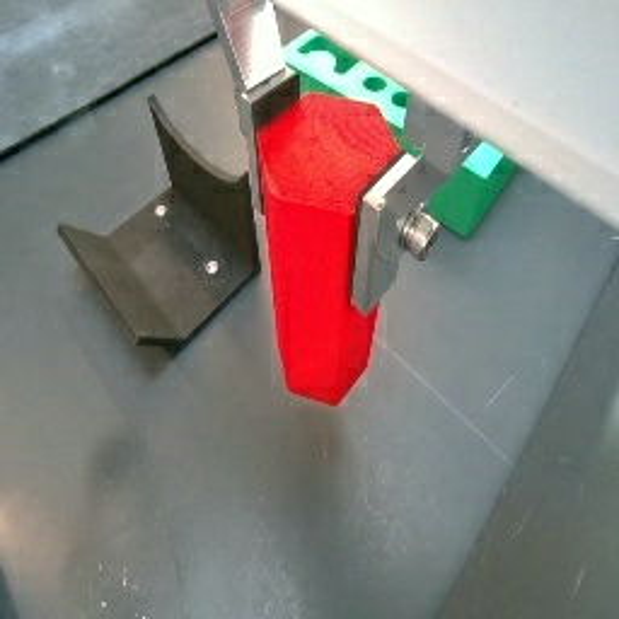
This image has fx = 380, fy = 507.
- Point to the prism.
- x=315, y=267
